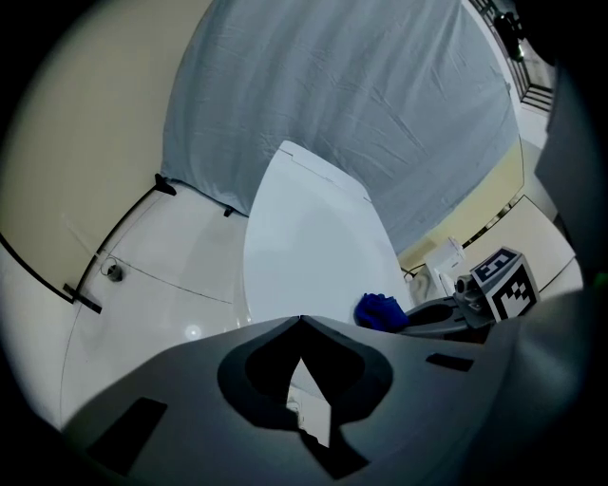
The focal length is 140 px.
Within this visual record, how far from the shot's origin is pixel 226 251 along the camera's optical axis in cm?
64.9

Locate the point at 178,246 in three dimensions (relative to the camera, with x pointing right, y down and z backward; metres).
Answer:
(-0.573, 0.025, -0.533)

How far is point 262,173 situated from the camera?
653mm

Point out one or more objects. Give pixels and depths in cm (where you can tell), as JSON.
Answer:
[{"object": "lid", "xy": [313, 247], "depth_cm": 21.9}, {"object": "cloth", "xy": [382, 310], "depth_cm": 16.3}, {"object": "grey sheet", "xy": [361, 103]}]

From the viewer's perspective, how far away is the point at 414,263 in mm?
1326

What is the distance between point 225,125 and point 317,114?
0.418m

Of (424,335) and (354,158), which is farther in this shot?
(354,158)

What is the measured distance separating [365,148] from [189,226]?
935 mm

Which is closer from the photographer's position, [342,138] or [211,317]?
[211,317]

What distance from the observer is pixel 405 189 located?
2.356ft

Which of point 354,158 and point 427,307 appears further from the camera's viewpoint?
point 354,158

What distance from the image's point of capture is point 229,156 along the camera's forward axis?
0.602 metres

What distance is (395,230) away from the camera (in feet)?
3.164

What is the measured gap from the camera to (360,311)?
0.580 feet

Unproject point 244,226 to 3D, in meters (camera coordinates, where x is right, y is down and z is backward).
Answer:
(-0.334, -0.082, -0.776)

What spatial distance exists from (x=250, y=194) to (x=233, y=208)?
144mm

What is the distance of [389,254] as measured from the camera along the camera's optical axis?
348 mm

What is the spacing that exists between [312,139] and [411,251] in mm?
1337
